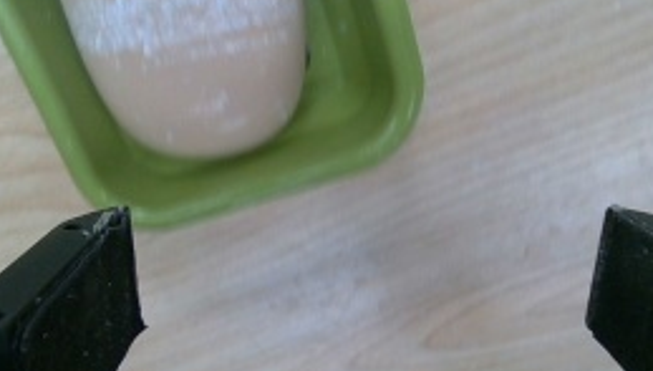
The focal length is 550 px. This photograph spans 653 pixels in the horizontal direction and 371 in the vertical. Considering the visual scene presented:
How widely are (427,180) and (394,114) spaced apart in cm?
4.8

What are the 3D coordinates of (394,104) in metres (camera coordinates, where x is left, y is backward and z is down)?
(-0.016, -0.136, -0.019)

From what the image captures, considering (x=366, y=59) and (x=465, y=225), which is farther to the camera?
(x=465, y=225)

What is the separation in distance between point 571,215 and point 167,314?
0.145 meters

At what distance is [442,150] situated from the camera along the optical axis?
6.93 inches

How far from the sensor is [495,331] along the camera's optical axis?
200 mm

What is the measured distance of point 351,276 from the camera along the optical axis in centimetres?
19.2

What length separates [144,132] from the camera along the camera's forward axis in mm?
141

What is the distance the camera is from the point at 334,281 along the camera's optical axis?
0.631 ft

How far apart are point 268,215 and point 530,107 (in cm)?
8.9

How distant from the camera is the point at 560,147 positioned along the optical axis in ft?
0.576

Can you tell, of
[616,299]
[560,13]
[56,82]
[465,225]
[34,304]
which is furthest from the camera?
[465,225]

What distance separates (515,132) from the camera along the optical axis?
6.85 inches

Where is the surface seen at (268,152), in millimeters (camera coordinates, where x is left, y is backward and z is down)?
(16, -148, -9)

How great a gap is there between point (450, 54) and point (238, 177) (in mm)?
73

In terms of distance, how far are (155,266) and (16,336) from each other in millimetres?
132

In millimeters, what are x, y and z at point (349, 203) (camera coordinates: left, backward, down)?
(-7, -182, 6)

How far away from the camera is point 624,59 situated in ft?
0.545

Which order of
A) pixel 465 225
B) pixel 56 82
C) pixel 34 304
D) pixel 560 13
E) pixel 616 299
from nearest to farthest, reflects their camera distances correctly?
1. pixel 34 304
2. pixel 616 299
3. pixel 56 82
4. pixel 560 13
5. pixel 465 225

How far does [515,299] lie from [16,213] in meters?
0.177

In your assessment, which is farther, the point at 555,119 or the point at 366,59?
the point at 555,119

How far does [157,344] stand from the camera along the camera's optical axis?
202mm

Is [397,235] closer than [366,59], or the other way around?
[366,59]
